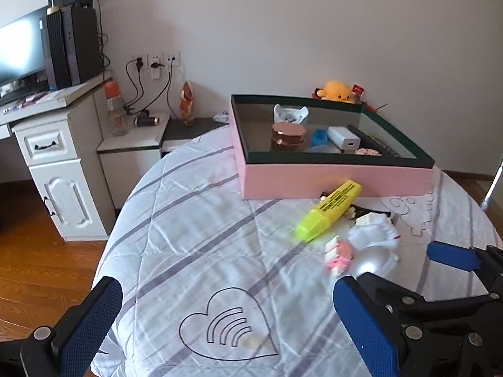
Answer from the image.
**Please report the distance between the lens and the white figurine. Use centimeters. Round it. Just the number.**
19

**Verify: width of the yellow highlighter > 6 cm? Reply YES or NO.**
NO.

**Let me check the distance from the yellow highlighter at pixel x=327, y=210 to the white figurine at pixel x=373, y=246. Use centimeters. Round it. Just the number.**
7

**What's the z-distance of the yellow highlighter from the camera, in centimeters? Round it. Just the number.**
25

